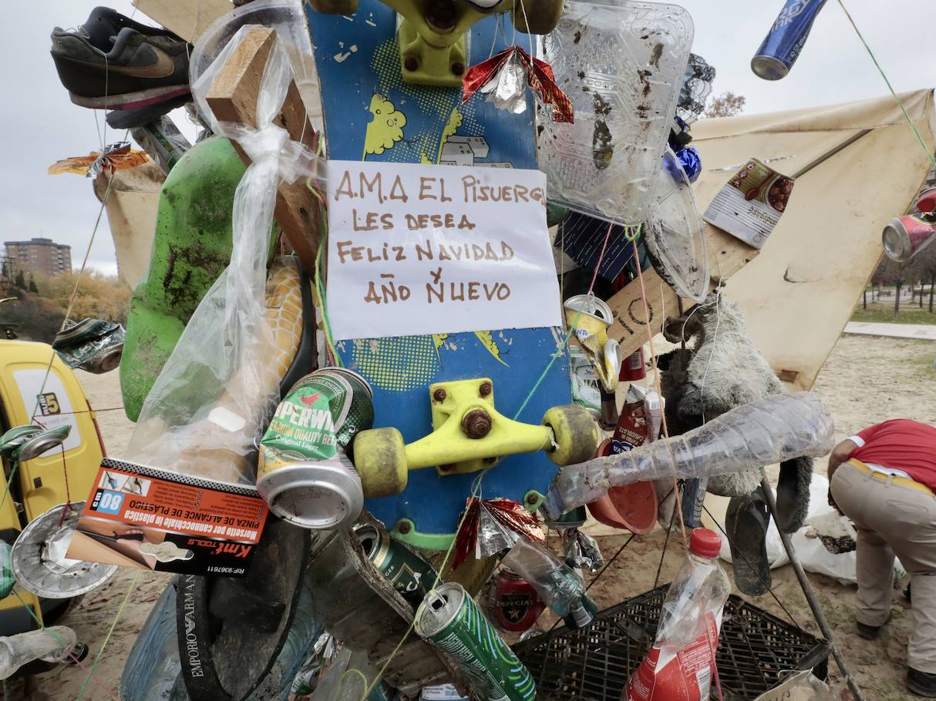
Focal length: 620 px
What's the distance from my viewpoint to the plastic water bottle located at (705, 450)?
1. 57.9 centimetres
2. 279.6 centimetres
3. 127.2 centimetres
1.
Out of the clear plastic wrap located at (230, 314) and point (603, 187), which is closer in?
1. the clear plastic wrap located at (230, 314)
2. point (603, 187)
1.
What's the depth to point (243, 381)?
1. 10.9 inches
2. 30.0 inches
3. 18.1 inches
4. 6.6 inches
3.
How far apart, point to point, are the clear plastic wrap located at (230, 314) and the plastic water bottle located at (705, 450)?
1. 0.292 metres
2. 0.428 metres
2.
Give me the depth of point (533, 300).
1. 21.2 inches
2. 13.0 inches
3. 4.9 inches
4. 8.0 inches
1.
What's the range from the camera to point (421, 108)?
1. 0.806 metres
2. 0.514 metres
2.
